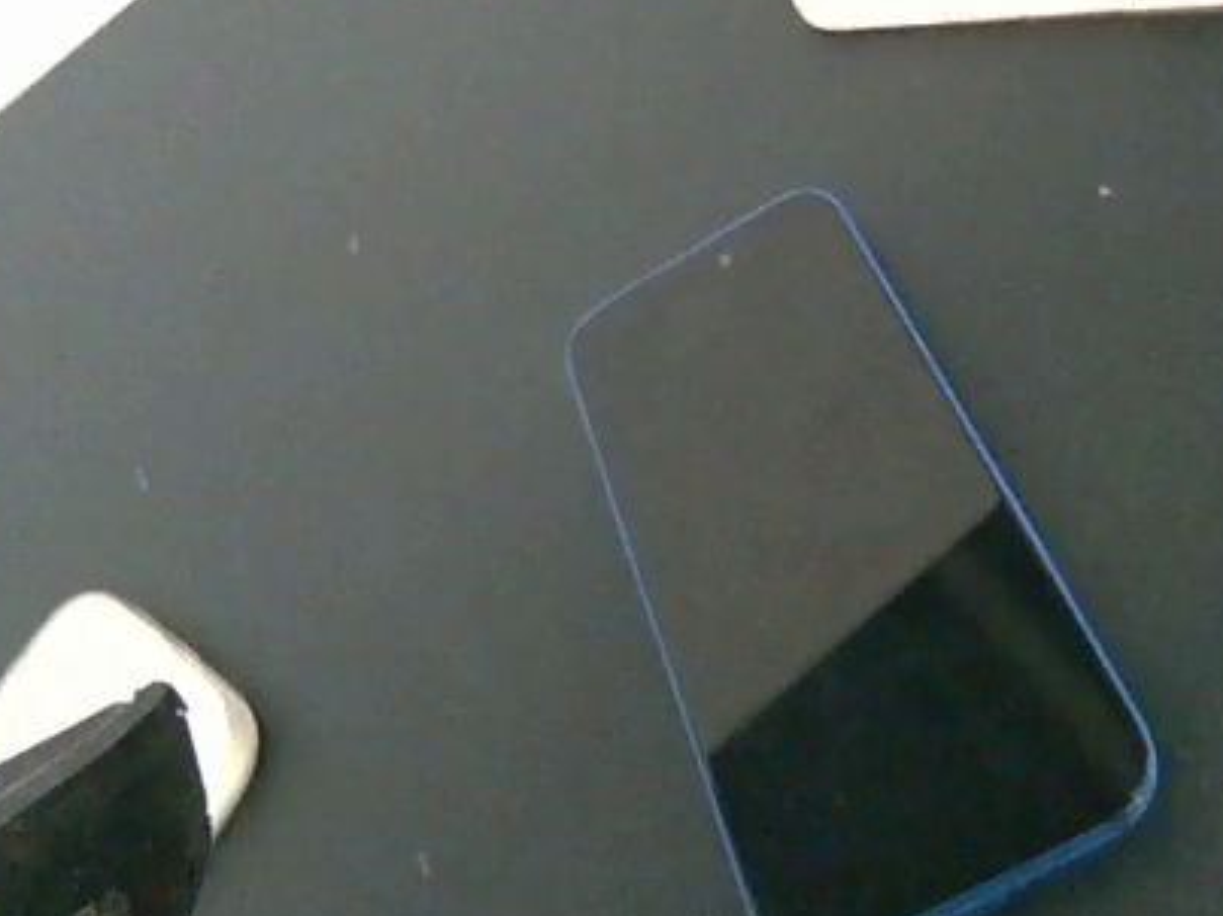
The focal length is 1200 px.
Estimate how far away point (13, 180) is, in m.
0.440
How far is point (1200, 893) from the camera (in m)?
0.174
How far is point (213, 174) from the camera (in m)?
0.386
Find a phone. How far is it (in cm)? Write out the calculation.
Location: (857, 580)
Opposite edges: (665, 675), (1015, 487)
Span in pixels = sqrt((1015 - 665)^2 + (675 - 487)^2) = 397 px
Physical span: about 7.3 cm
Depth = focal length * physical span / span in pixels = 1200 * 7.3 / 397 = 22.1 cm
